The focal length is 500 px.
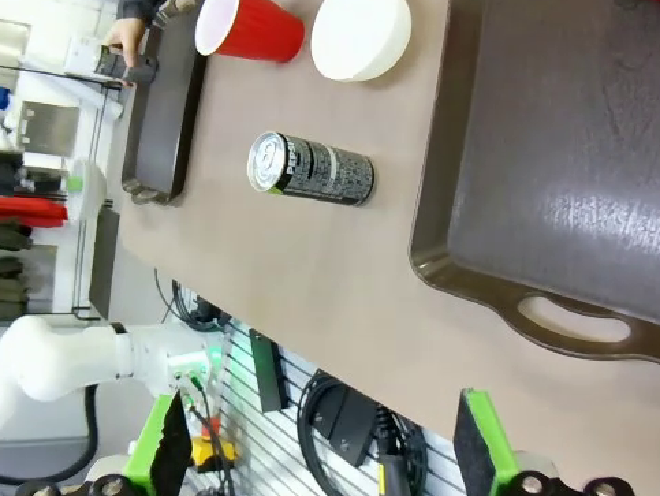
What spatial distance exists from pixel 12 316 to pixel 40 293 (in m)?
0.43

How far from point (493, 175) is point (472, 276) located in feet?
0.27

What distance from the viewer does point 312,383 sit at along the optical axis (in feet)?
2.35

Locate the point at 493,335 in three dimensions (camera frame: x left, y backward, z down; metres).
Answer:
(-0.128, -0.368, 0.067)

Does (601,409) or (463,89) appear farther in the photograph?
(463,89)

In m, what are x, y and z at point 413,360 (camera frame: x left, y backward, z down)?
(-0.074, -0.425, 0.098)

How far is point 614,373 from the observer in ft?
0.96

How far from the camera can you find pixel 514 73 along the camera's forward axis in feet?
1.18

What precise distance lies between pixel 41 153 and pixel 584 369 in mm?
3843

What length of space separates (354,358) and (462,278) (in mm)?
152

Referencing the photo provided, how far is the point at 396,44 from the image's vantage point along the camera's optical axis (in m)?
0.42

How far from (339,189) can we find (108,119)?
3.65m

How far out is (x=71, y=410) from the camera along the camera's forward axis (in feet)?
12.55

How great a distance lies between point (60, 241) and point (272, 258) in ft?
12.38

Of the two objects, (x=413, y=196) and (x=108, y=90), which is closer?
(x=413, y=196)

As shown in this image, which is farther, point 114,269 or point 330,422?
point 114,269

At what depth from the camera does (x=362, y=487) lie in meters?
0.66

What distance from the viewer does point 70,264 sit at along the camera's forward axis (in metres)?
3.79

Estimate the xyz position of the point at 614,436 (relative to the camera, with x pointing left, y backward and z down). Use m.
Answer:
(-0.197, -0.286, 0.128)

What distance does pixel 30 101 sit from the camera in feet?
10.11

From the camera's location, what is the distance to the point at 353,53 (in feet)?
1.42

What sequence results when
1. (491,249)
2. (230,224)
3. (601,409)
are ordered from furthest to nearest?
(230,224), (491,249), (601,409)

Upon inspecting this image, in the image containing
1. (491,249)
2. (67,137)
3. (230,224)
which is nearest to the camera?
(491,249)
